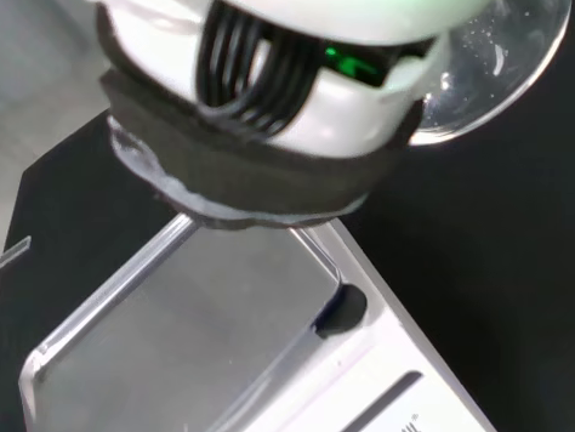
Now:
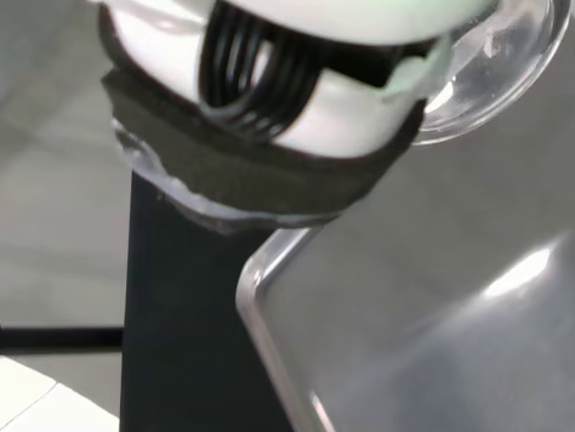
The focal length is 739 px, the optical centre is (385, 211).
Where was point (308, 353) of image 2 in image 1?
[58, 411]
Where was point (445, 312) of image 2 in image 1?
[143, 381]
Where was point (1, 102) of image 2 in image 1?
out of view
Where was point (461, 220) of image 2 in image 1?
[168, 321]
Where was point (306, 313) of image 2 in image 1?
[64, 385]
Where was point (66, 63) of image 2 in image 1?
out of view
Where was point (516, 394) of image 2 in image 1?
[163, 429]
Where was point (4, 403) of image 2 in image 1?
out of view
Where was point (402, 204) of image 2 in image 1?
[139, 310]
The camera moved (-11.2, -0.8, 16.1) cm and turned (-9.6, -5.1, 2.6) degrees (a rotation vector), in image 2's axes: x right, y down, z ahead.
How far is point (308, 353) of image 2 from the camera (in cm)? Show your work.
Match in image 1: (58, 411)
Lens distortion: small
Without the rotation = (58, 411) rotated by (9.6, 5.1, -2.6) degrees = (149, 290)
Shift in x = 149 − 308 = -159 px
Pixels from centre = 149 − 385 = -236 px
Depth = (focal length × move right − pixels from centre × move ahead) / shift = (739 × (-11.2) − (-236) × 16.1) / (-159) = (-8276.8 − (-3799.6)) / (-159) = -4477.2 / (-159) = 28.2 cm
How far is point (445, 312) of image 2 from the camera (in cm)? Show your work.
Match in image 1: (143, 381)
Lens distortion: small
Without the rotation = (143, 381) rotated by (9.6, 5.1, -2.6) degrees = (224, 261)
Shift in x = 224 − 445 = -221 px
Pixels from centre = 224 − 385 = -161 px
Depth = (focal length × move right − pixels from centre × move ahead) / shift = (739 × (-11.2) − (-161) × 16.1) / (-221) = (-8276.8 − (-2592.1)) / (-221) = -5684.7 / (-221) = 25.7 cm
